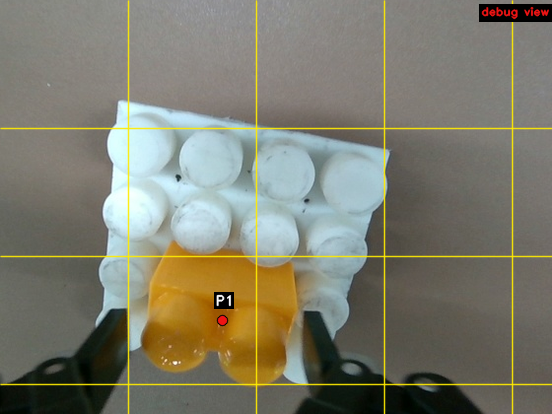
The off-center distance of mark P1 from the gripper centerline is 0.3 cm to the right.
